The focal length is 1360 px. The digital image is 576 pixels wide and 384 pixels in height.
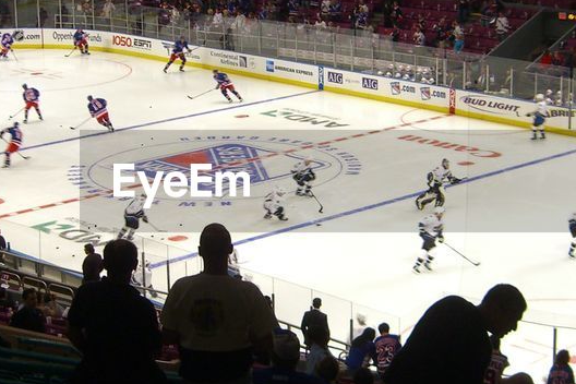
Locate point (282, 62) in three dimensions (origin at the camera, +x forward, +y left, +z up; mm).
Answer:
(39470, 175, 3758)

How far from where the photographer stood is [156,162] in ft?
98.4

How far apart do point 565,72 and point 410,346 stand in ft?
89.1

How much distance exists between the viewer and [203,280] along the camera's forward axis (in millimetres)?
6387

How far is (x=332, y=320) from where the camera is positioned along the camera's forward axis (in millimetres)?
18734

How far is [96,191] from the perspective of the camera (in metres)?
27.5

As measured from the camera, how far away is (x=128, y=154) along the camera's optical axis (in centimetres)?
3073

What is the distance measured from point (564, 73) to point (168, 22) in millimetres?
14647

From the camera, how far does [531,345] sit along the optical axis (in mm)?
18750

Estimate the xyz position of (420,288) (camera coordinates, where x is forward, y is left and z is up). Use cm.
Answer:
(2157, -210, -153)

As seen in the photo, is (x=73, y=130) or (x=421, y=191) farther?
(x=73, y=130)

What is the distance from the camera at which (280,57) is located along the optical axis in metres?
39.5

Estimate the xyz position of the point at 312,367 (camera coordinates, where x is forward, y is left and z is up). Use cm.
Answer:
(1111, -20, -143)

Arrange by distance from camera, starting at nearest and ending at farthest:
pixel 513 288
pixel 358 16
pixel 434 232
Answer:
pixel 513 288 < pixel 434 232 < pixel 358 16

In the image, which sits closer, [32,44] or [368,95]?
[368,95]

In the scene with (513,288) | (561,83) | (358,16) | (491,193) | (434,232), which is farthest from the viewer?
(358,16)

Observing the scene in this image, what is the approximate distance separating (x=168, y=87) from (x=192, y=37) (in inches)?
157

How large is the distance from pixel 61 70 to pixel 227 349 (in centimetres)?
3556

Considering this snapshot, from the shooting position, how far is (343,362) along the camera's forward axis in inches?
629

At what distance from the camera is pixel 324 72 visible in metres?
38.2

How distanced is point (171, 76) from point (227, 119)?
6.07 metres

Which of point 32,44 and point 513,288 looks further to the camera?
point 32,44

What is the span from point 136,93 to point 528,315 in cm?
1978
